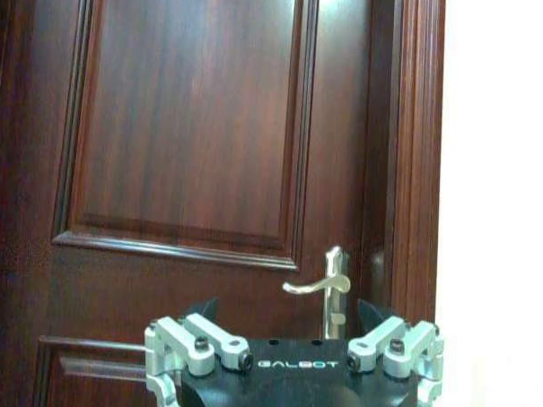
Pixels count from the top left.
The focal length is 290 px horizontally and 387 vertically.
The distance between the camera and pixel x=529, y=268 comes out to 0.475 meters.
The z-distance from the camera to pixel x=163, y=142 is 0.553 meters.
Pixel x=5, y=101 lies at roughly 0.530 meters from the camera.
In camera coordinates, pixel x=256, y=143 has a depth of 0.565 meters.
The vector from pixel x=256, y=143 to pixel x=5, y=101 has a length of 0.454 meters.
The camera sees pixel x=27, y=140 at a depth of 0.531 meters.
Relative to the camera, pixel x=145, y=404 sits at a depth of 0.511 meters.
